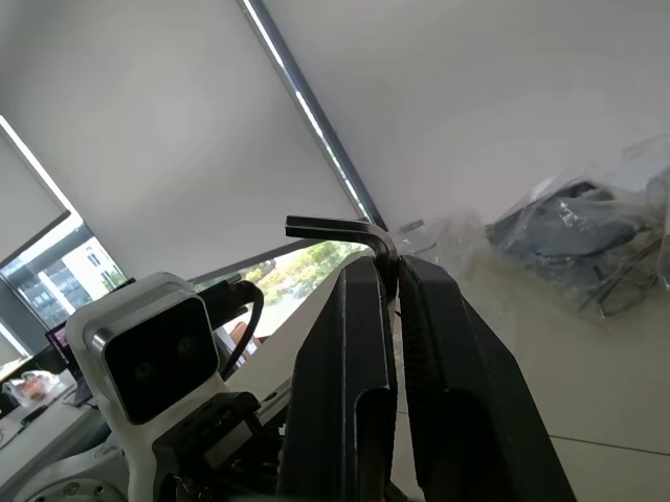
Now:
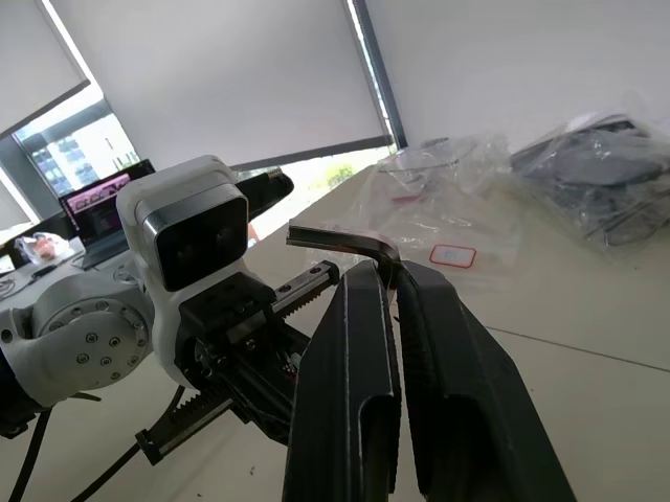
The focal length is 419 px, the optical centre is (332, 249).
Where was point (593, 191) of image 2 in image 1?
[574, 261]
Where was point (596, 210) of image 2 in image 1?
[583, 281]
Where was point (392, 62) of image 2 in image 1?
[354, 152]
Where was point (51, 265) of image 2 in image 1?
[42, 405]
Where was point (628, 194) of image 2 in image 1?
[609, 258]
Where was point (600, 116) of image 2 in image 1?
[560, 181]
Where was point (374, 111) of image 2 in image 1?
[344, 196]
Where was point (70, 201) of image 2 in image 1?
[58, 334]
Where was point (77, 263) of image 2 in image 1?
[69, 399]
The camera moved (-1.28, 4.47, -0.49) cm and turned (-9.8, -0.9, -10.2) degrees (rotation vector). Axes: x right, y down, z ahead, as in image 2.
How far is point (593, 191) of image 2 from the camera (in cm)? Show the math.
Match in image 1: (574, 261)
Lens distortion: small
Corrected for the turn = (574, 261) rotated by (9.8, 0.9, 10.2) degrees = (583, 233)
Parallax in y = 233 - 191 = 42 px
Pixels from centre = 233 - 249 = -16 px
Depth = (focal length · move down - pixels from centre · move ahead) / parallax = (419 · 4.47 - (-16) · (-0.49)) / 42 = (1872.93 - 7.84) / 42 = 1865.09 / 42 = 44.4 cm
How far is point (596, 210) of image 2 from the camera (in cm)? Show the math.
Match in image 1: (583, 281)
Lens distortion: small
Corrected for the turn = (583, 281) rotated by (9.8, 0.9, 10.2) degrees = (587, 254)
Parallax in y = 254 - 210 = 44 px
Pixels from centre = 254 - 249 = 5 px
Depth = (focal length · move down - pixels from centre · move ahead) / parallax = (419 · 4.47 - 5 · (-0.49)) / 44 = (1872.93 - (-2.45)) / 44 = 1875.38 / 44 = 42.6 cm
